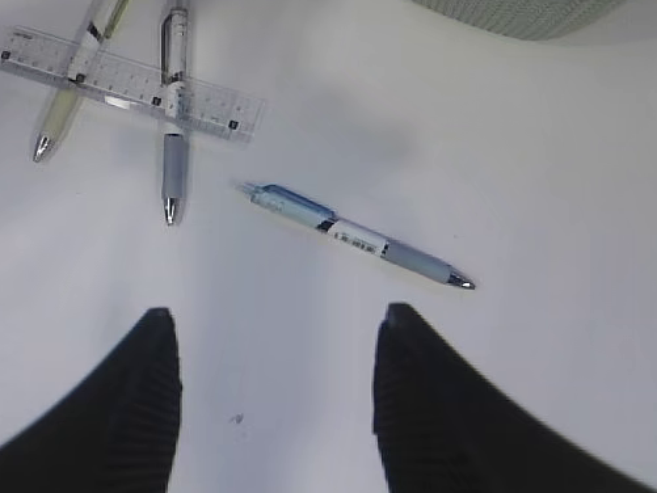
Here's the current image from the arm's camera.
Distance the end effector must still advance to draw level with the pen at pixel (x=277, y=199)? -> 242 mm
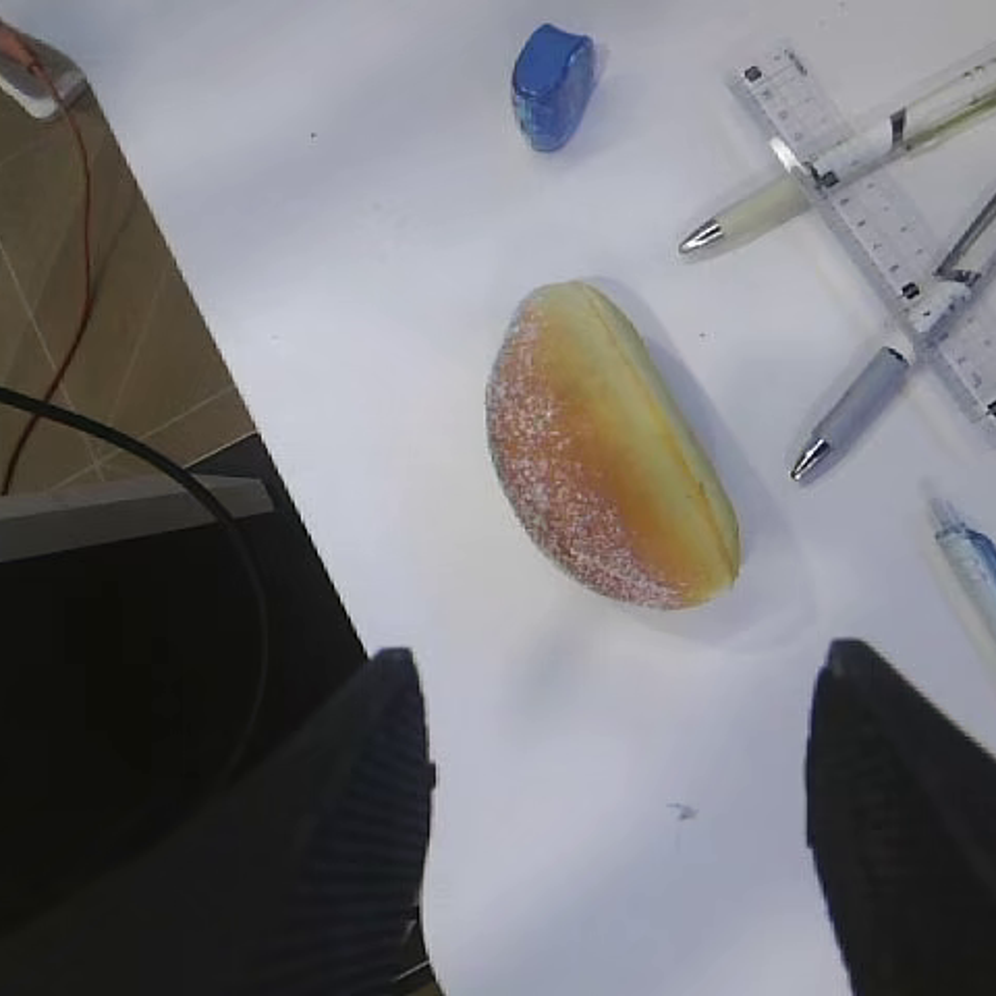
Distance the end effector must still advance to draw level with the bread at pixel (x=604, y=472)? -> 173 mm
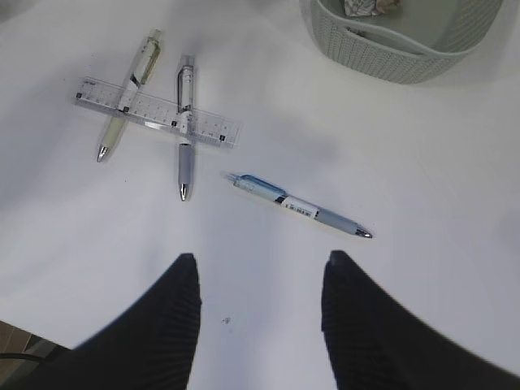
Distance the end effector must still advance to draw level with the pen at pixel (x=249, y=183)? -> 244 mm
